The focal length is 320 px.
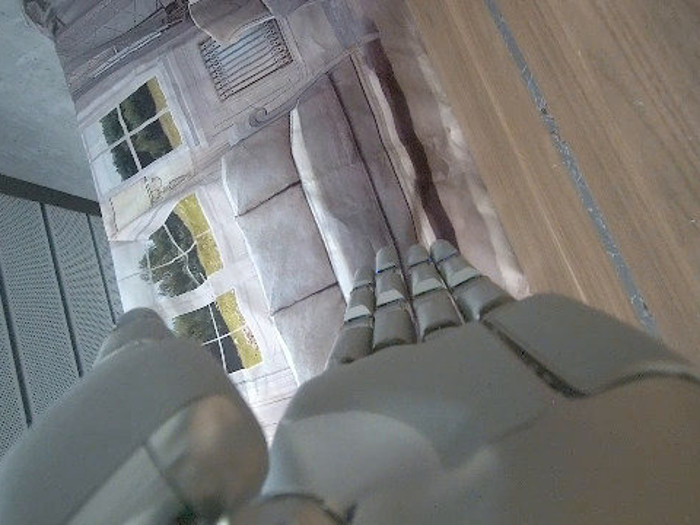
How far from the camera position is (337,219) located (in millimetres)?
584

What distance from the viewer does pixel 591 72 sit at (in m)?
0.253

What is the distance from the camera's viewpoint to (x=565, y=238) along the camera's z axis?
381 millimetres

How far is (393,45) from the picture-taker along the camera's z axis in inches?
25.19

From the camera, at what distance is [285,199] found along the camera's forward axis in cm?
60.4

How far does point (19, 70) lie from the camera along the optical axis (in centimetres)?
99.4

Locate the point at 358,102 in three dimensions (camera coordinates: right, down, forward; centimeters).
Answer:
(1.6, -27.3, 61.2)

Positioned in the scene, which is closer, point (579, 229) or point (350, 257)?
point (579, 229)

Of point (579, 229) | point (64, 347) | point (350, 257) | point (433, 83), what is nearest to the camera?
point (579, 229)

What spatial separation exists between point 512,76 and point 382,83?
0.301 meters

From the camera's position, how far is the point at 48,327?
125.1 cm

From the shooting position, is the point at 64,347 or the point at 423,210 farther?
the point at 64,347

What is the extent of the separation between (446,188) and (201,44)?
2.090 ft

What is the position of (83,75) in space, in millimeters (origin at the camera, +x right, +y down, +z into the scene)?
(-664, -430, 839)

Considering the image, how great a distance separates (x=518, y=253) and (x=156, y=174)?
78.7cm

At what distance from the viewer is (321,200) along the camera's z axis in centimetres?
59.0

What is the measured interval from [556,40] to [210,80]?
715 mm

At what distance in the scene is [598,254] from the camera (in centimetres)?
32.8

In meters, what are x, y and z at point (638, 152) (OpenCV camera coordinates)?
(0.212, -0.074, 0.236)

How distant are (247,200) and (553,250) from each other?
1.679 ft

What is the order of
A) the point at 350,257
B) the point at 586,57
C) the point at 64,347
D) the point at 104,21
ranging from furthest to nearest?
the point at 64,347 → the point at 104,21 → the point at 350,257 → the point at 586,57

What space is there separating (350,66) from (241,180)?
11.34 inches
